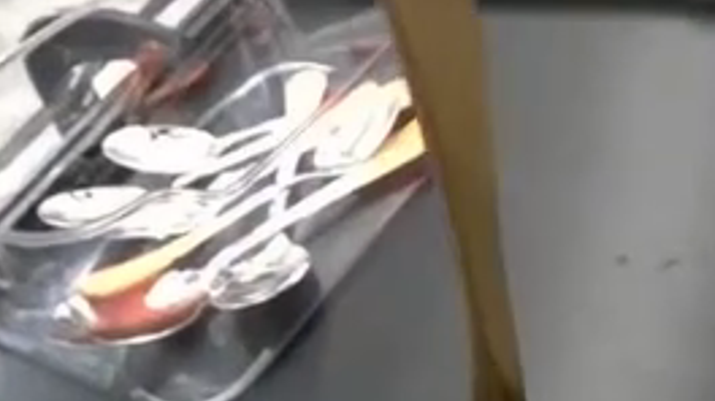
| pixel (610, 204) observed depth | 38.0 cm |
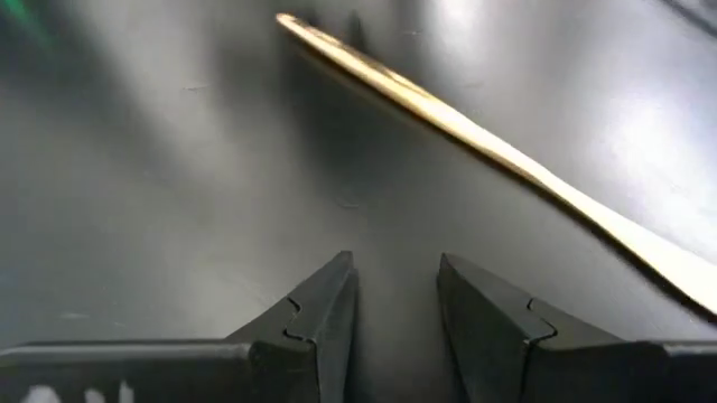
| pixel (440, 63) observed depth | 14.6 cm |
